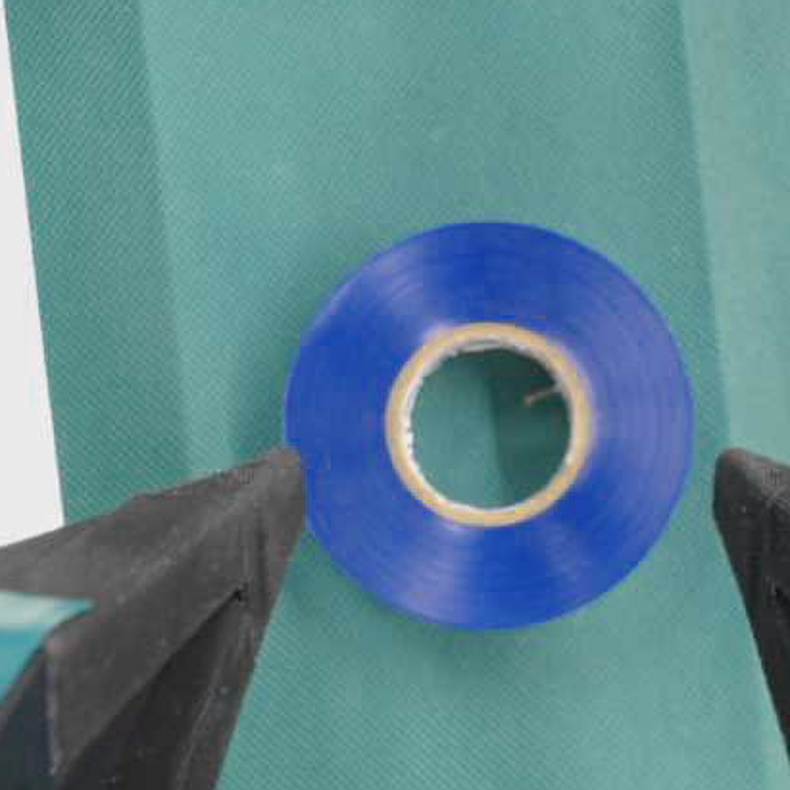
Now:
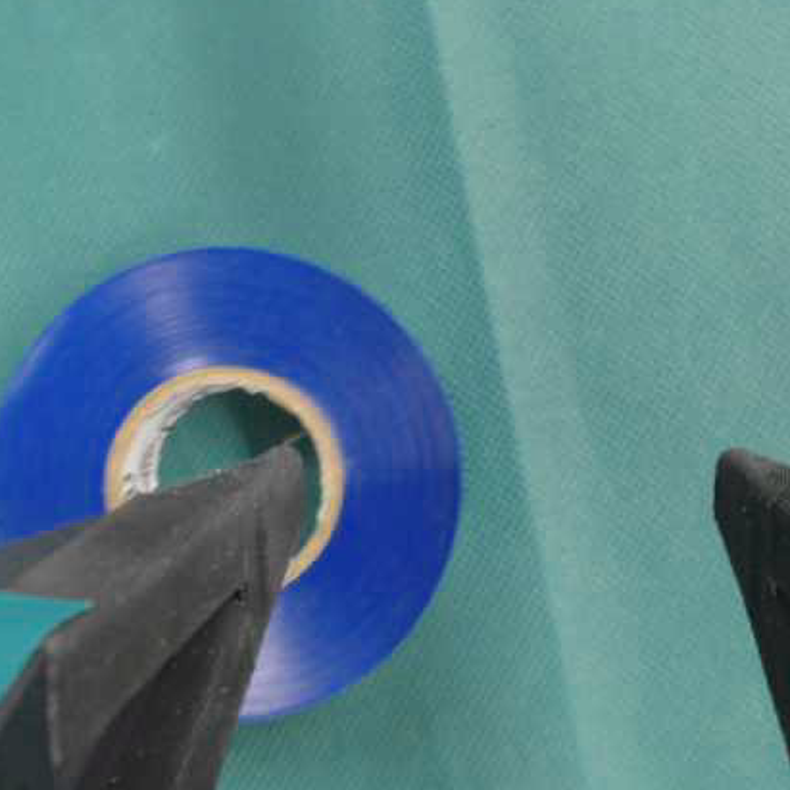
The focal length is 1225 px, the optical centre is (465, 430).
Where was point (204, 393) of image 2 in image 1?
[470, 350]
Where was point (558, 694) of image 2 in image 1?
[744, 645]
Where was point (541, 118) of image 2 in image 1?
[771, 144]
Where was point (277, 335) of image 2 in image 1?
[545, 302]
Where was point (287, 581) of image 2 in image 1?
[534, 513]
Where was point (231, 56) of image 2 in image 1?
[510, 67]
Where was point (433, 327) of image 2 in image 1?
[663, 314]
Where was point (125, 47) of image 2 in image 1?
[420, 50]
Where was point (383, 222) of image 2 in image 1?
[628, 219]
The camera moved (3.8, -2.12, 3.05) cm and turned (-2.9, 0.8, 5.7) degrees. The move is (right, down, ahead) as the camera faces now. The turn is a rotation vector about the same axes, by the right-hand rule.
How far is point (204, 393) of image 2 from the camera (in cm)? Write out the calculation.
Match in image 1: (470, 350)
Lens distortion: small
With the camera's turn undone = (470, 350) rotated by (2.9, -0.8, -5.7) degrees = (442, 288)
Shift in x = 442 - 204 = 238 px
Pixels from centre = 442 - 465 = -23 px
Depth = (focal length * move right - pixels from centre * move ahead) / shift = (1225 * 3.8 - (-23) * 3.05) / 238 = (4655 - (-70.15)) / 238 = 4725.15 / 238 = 19.9 cm
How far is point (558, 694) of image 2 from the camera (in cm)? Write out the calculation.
Match in image 1: (744, 645)
Lens distortion: small
With the camera's turn undone = (744, 645) rotated by (2.9, -0.8, -5.7) degrees = (741, 554)
Shift in x = 741 - 558 = 183 px
Pixels from centre = 741 - 465 = 276 px
Depth = (focal length * move right - pixels from centre * move ahead) / shift = (1225 * 3.8 - 276 * 3.05) / 183 = (4655 - 841.8) / 183 = 3813.2 / 183 = 20.8 cm
